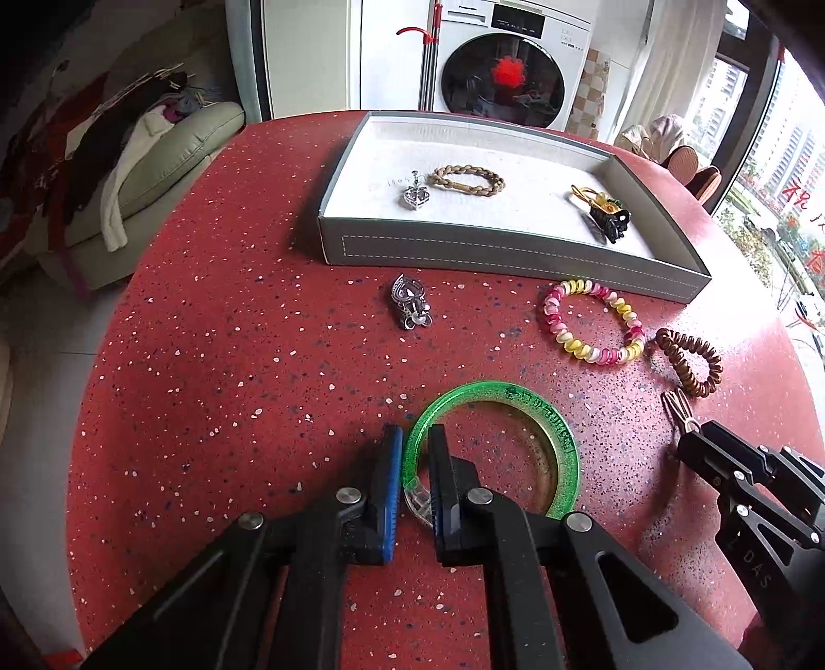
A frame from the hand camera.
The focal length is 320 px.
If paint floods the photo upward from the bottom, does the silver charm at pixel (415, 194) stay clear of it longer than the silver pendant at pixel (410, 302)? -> yes
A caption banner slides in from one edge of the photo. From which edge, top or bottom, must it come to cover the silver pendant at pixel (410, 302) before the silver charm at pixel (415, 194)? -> bottom
